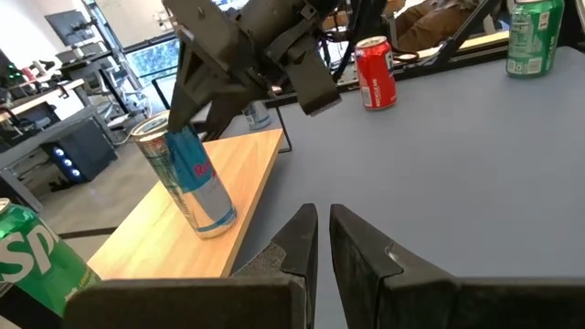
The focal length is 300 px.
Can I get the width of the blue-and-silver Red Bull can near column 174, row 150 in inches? 2.0 inches
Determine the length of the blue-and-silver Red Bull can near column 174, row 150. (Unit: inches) 5.5 inches
